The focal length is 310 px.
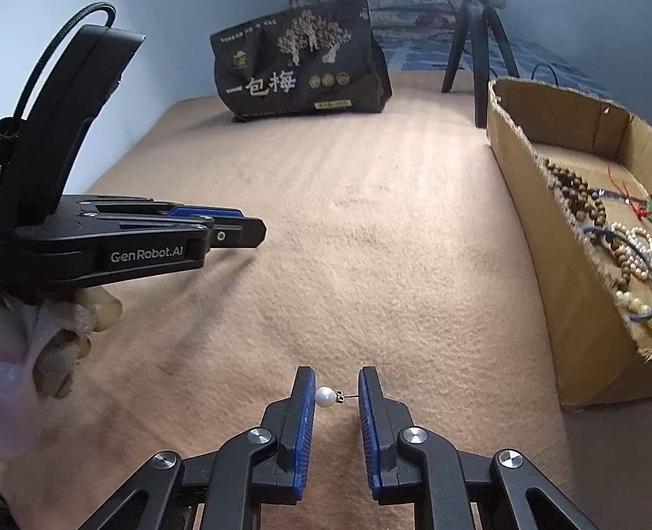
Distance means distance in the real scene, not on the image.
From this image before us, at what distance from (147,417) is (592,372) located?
212mm

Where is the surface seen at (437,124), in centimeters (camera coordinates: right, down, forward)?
(11.7, -15.3, 29.7)

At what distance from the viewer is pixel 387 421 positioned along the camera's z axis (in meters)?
0.082

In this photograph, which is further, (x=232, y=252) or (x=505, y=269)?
(x=232, y=252)

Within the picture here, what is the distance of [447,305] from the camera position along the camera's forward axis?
0.149m

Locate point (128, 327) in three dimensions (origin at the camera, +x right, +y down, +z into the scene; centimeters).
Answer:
(-14.2, 4.1, 18.9)

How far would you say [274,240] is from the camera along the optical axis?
0.691ft

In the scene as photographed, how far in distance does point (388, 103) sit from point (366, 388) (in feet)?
1.196

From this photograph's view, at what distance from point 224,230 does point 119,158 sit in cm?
52.0

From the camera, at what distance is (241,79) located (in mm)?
372

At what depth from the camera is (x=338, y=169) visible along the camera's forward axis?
0.258m

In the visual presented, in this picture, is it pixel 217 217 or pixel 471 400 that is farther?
pixel 217 217

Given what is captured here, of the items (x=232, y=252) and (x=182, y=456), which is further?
(x=232, y=252)

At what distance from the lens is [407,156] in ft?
0.837

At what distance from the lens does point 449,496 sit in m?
0.051

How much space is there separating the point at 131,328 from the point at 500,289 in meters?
0.236

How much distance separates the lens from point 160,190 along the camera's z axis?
321 mm

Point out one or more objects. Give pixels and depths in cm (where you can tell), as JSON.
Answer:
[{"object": "open cardboard box", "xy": [572, 313], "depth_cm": 9.6}, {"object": "pearl bracelet", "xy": [649, 257]}]
